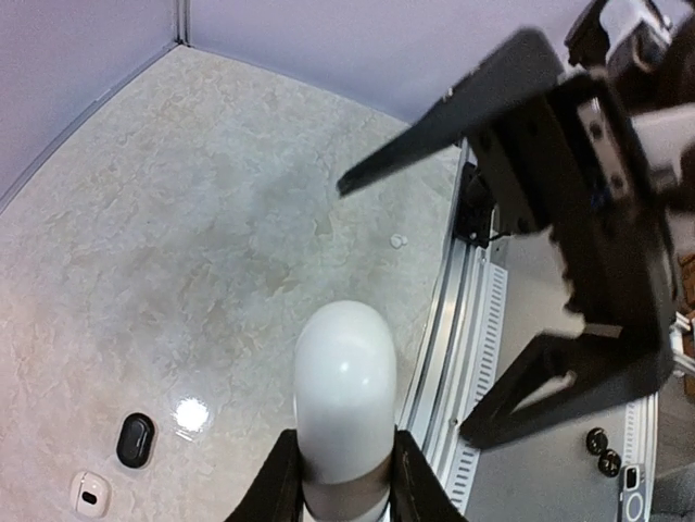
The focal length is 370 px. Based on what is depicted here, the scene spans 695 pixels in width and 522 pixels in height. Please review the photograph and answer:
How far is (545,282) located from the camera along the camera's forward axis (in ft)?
2.027

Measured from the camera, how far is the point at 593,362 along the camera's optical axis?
4.67 inches

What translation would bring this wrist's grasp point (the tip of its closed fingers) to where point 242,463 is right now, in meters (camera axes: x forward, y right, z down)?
(0.279, -0.118, 0.188)

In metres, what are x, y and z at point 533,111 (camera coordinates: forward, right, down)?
(0.122, 0.072, -0.055)

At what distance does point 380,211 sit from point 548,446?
0.469 metres

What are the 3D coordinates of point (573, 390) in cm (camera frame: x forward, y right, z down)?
(10.8, 8.1, 4.8)

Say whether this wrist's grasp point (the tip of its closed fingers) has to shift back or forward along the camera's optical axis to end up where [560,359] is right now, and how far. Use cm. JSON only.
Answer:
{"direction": "forward", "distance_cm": 4.4}

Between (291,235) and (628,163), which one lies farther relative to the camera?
(291,235)

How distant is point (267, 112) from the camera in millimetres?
662

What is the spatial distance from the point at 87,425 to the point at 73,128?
0.531 meters

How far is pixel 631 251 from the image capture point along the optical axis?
97 mm

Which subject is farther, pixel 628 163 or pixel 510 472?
pixel 510 472

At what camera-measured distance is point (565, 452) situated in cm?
45.7

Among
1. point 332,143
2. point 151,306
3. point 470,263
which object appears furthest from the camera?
point 332,143

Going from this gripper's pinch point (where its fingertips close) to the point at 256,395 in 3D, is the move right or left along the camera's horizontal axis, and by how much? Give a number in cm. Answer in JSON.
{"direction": "left", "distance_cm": 10.6}

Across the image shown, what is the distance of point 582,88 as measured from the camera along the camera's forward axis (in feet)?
0.324

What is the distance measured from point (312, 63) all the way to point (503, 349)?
27.50 inches

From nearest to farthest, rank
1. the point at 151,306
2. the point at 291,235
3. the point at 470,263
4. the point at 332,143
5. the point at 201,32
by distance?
the point at 151,306 < the point at 291,235 < the point at 470,263 < the point at 332,143 < the point at 201,32

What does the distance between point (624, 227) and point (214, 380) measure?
1.423ft

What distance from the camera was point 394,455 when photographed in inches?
3.34

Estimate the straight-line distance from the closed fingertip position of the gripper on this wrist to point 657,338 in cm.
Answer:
11.3

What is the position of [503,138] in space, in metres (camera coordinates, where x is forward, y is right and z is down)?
(0.135, 0.064, -0.047)

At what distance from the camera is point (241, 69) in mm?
718

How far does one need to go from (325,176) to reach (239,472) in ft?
1.517

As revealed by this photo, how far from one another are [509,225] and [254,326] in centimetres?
37.6

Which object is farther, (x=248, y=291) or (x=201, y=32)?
(x=201, y=32)

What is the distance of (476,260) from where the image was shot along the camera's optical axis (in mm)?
597
